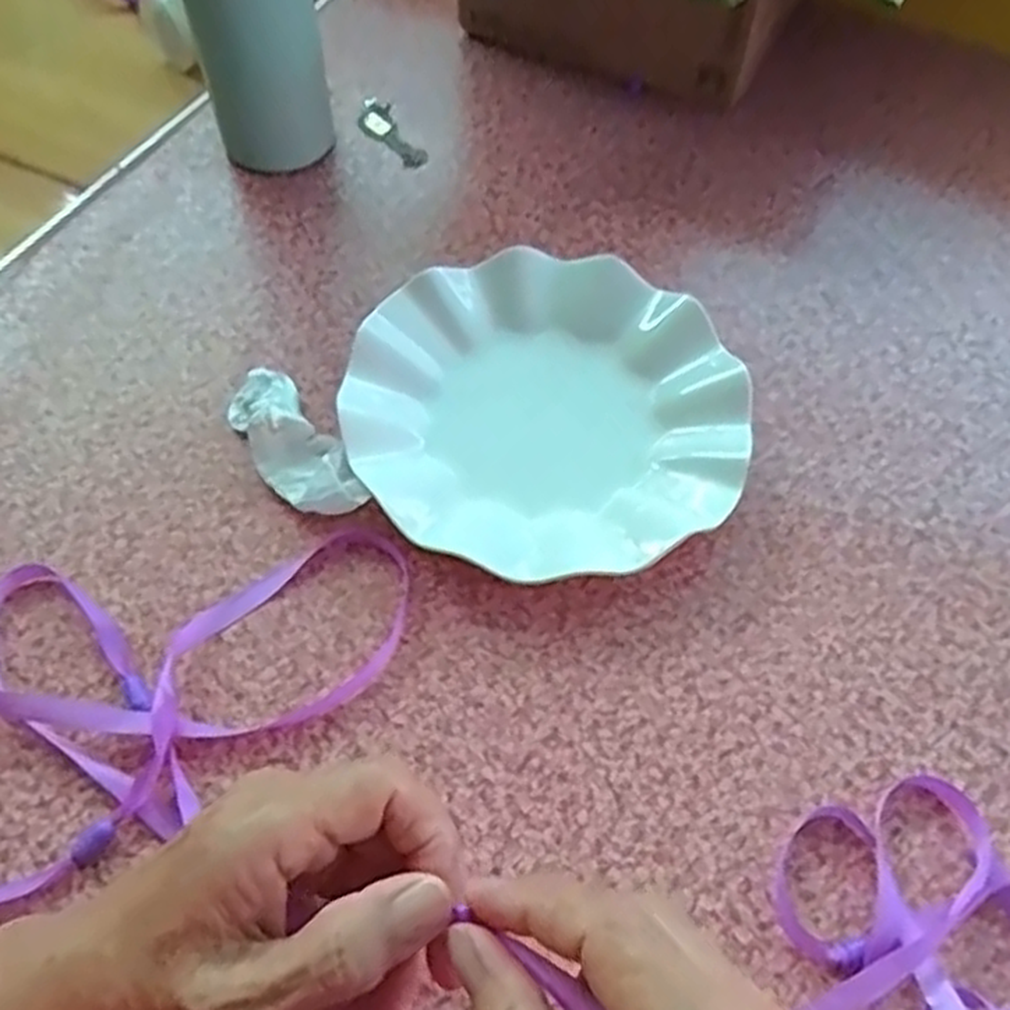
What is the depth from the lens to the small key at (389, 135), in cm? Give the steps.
Opposite edges: (364, 100), (416, 168)
Physical size parallel to the image plane ≈ 5.3 cm
Size in the image = √((416 − 364)² + (168 − 100)²) = 86 px
Focal length ≈ 870 px
Distance from the camera = focal length × physical size / size in the image = 870 × 5.3 / 86 = 53.6 cm
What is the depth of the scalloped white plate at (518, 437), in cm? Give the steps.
Opposite edges: (335, 411), (751, 411)
Physical size parallel to the image plane ≈ 19.6 cm
Size in the image = 751 − 335 = 416 px
Distance from the camera = focal length × physical size / size in the image = 870 × 19.6 / 416 = 41.0 cm
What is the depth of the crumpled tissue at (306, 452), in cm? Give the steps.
Opposite edges: (247, 374), (354, 510)
Physical size parallel to the image plane ≈ 7.9 cm
Size in the image = √((354 − 247)² + (510 − 374)²) = 173 px
Distance from the camera = focal length × physical size / size in the image = 870 × 7.9 / 173 = 39.7 cm
